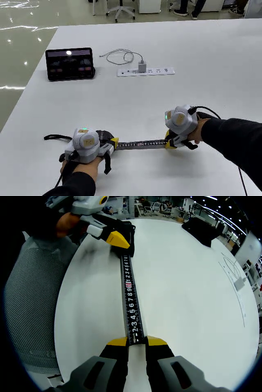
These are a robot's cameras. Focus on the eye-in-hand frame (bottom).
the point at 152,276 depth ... 6.9 inches
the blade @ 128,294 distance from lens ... 5.6 inches
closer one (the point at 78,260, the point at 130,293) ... the point at 130,293
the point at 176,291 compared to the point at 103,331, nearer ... the point at 103,331
